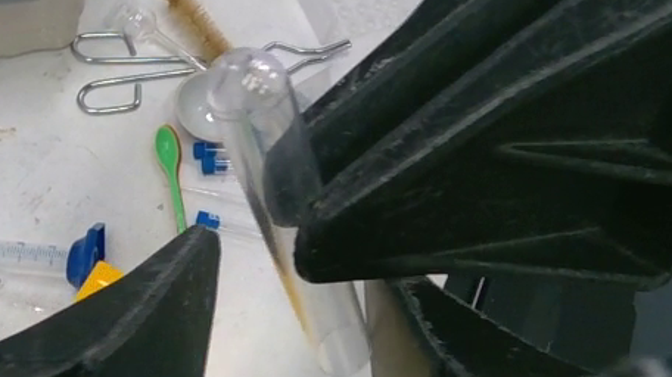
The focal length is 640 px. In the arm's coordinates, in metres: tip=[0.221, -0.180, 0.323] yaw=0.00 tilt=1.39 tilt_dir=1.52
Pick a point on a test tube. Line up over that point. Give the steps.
Test tube: pixel (249, 83)
Spot straight below the gripper: (287, 243)
Error right in the image ≈ -0.021 m
Error up in the image ≈ -0.004 m
Image right, in the arm's axes = (cos(yaw), sin(yaw)) = (cos(0.00), sin(0.00)) = (1.000, 0.000)
Image up, in the arm's axes = (-sin(yaw), cos(yaw)) = (0.000, 1.000)
Move = error right × image right + error up × image up = -0.021 × (1.000, 0.000) + (-0.004) × (0.000, 1.000) = (-0.021, -0.004) m
New position = tip + move = (0.221, -0.180) + (-0.021, -0.004) = (0.200, -0.184) m
Distance to move = √((-0.021)² + (-0.004)²) = 0.021 m
Lined up to begin with (within 0.02 m)? 0.021 ≥ 0.02, so no
